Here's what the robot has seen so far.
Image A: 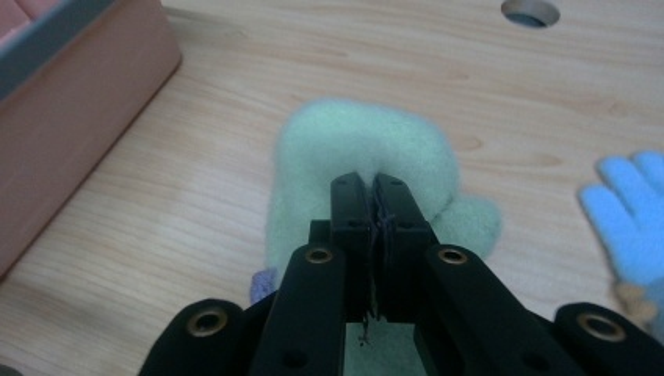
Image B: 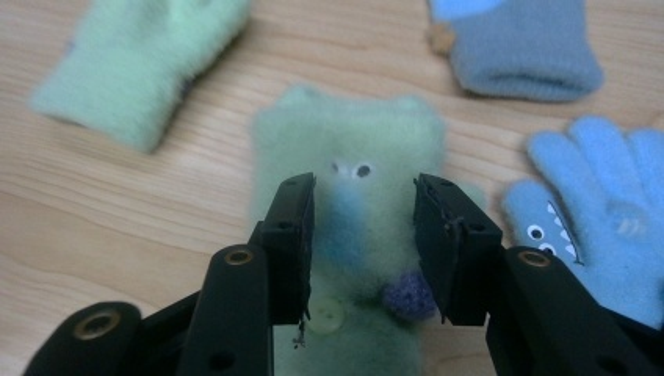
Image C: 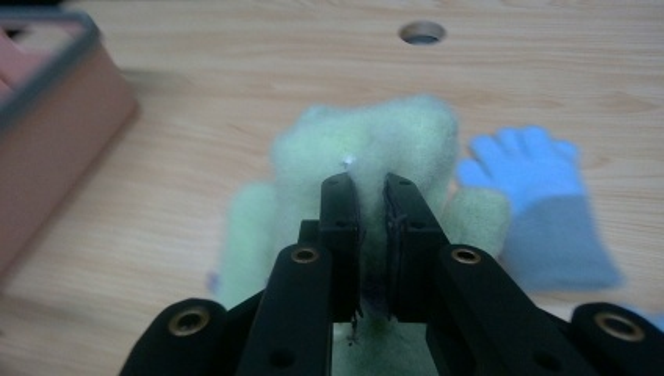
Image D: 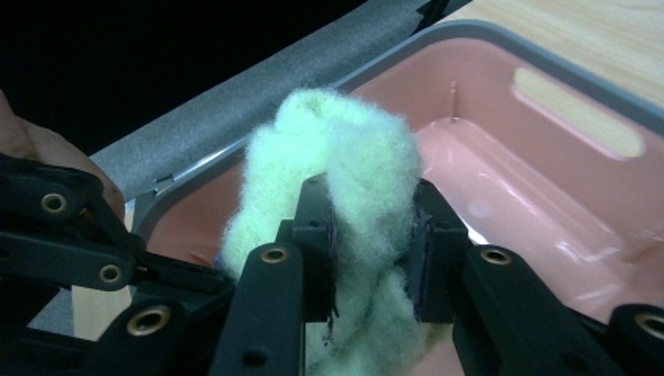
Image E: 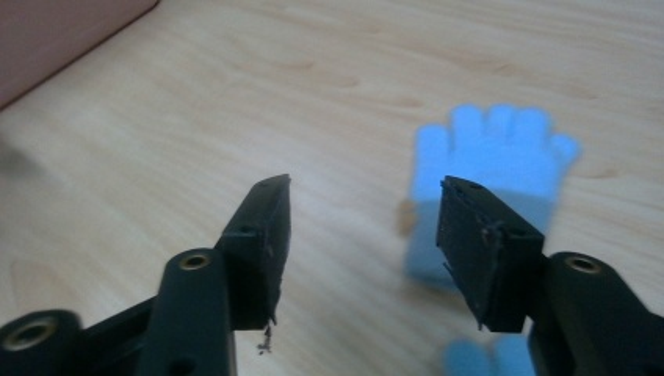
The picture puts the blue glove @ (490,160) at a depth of 19 centimetres.
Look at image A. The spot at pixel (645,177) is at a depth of 20 centimetres.
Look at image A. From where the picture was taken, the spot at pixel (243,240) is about 20 centimetres away.
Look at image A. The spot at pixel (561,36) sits 28 centimetres from the camera.
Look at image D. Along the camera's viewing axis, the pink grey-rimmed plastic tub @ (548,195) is 24 centimetres out.
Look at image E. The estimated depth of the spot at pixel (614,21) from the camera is 26 centimetres.
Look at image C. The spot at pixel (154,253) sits 24 centimetres from the camera.
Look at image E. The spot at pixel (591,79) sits 23 centimetres from the camera.
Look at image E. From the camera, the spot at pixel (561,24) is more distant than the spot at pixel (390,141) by 5 centimetres.
